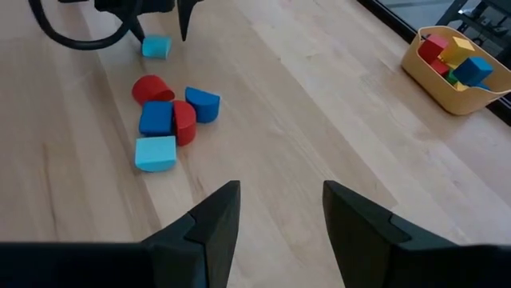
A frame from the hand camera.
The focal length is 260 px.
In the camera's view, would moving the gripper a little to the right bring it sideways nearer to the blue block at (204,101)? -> no
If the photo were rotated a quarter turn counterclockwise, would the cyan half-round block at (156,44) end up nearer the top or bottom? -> bottom
